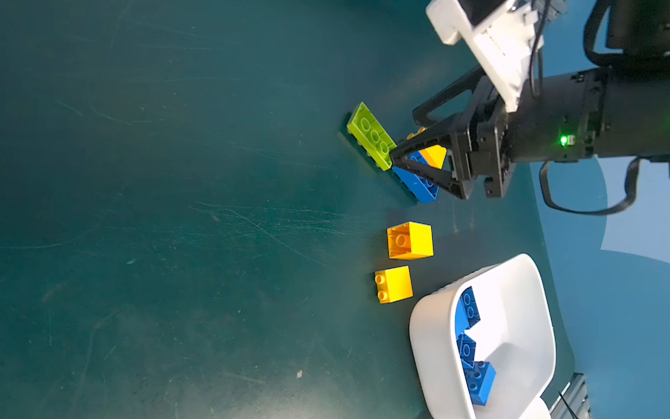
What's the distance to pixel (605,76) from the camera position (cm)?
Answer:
23.6 cm
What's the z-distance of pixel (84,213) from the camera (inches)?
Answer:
7.9 in
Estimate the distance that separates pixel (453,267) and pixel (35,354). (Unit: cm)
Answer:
41.8 cm
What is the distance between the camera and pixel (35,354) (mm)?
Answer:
170 mm
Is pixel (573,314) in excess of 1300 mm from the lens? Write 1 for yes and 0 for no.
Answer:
0
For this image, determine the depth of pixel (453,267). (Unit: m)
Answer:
0.441 m
